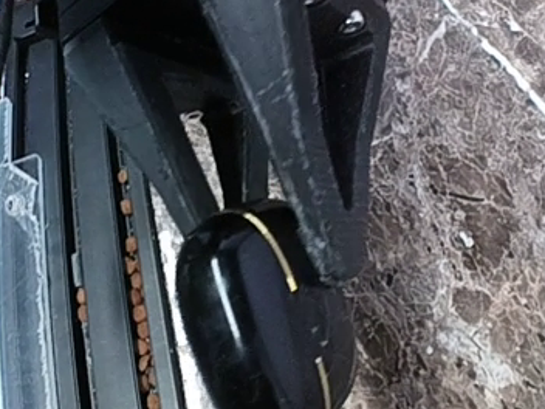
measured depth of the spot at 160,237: 24.8 cm
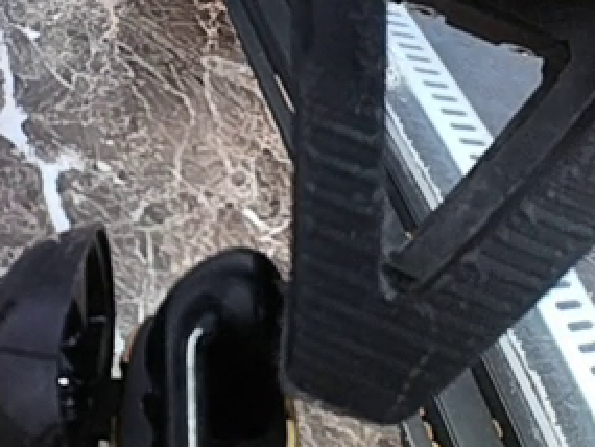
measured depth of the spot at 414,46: 39.7 cm
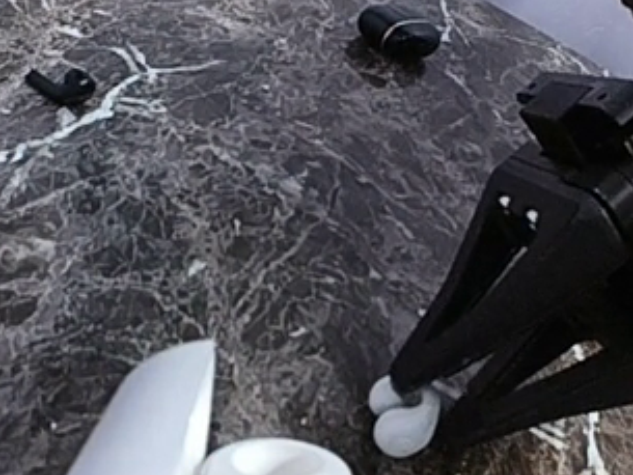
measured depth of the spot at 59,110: 27.2 cm
